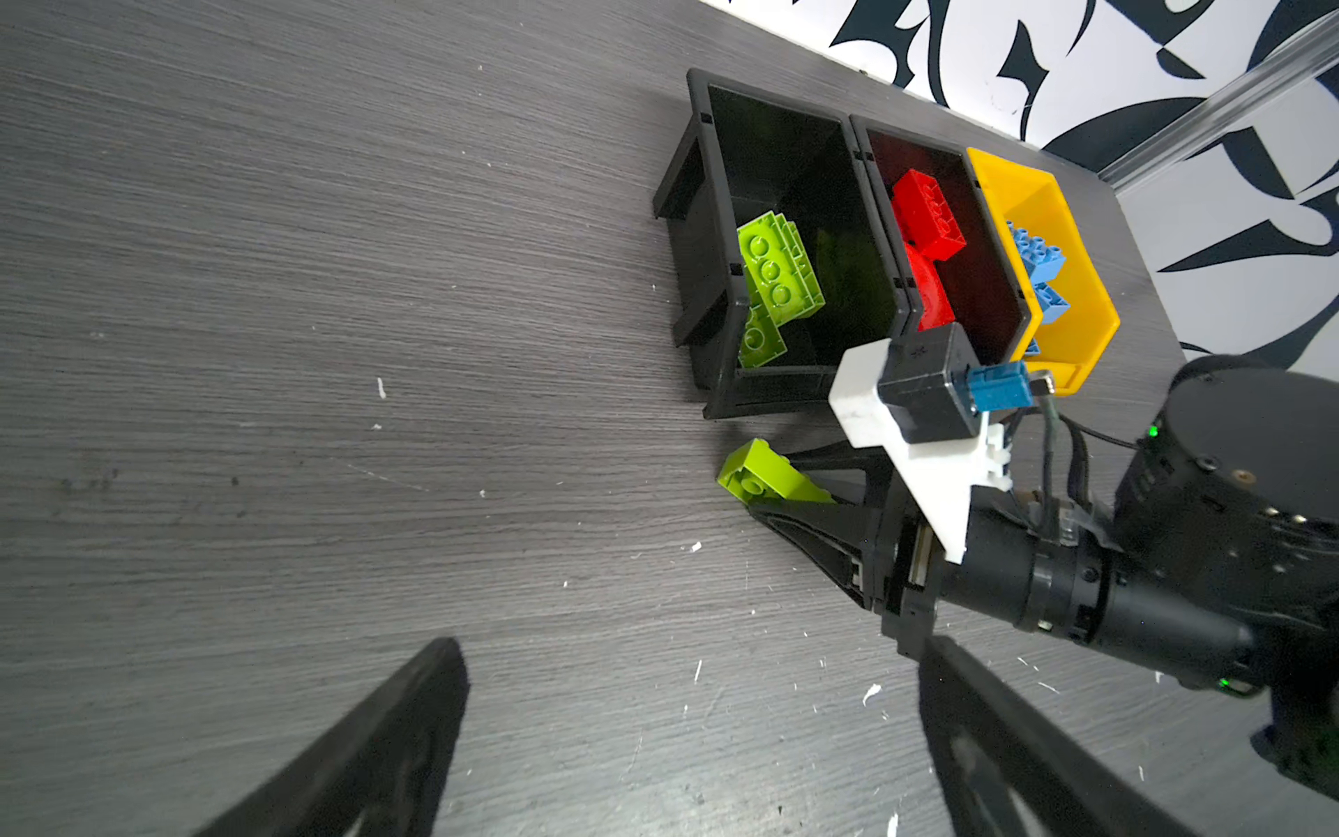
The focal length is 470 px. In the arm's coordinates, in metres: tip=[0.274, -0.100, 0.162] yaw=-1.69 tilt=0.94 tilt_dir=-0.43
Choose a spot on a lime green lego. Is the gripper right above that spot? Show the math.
Lime green lego: at (768, 476)
Where the gripper would land: (561, 641)
Error right in the image ≈ 0.100 m
Error up in the image ≈ 0.075 m
Image right, in the arm's axes = (cos(yaw), sin(yaw)) = (cos(-1.69), sin(-1.69)) = (-0.119, -0.993)
Image up, in the arm's axes = (-sin(yaw), cos(yaw)) = (0.993, -0.119)
Move = error right × image right + error up × image up = 0.100 × (-0.119, -0.993) + 0.075 × (0.993, -0.119) = (0.063, -0.108) m
New position = tip + move = (0.274, -0.100) + (0.063, -0.108) = (0.337, -0.208) m
Distance to move = √(0.063² + (-0.108)²) = 0.125 m
Lined up (within 0.02 m)? 0.125 ≥ 0.02, so no
